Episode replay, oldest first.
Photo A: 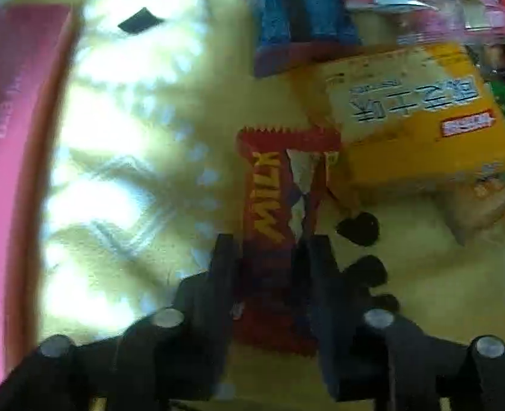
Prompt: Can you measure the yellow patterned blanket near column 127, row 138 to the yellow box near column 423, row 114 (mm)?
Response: 123

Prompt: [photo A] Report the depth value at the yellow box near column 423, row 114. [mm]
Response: 139

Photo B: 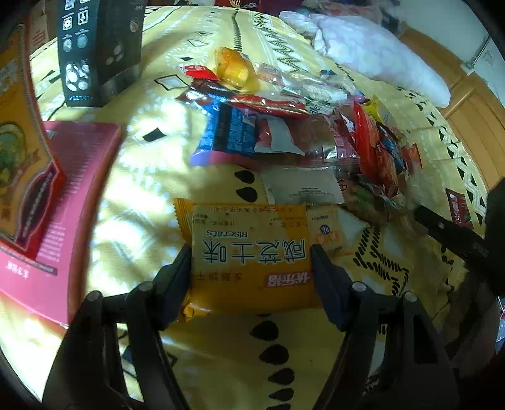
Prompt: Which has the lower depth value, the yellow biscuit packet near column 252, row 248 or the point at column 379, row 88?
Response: yellow biscuit packet near column 252, row 248

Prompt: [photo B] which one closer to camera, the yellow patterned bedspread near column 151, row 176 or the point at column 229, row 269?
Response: point at column 229, row 269

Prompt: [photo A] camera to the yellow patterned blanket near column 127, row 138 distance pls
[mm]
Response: 143

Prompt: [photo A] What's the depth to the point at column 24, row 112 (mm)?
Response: 126

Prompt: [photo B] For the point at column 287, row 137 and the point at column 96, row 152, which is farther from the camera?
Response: point at column 287, row 137

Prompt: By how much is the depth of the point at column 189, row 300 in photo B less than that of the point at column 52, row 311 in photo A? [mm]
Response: 28

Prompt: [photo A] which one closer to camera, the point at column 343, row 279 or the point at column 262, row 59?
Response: point at column 343, row 279

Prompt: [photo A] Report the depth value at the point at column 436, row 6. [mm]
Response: 150

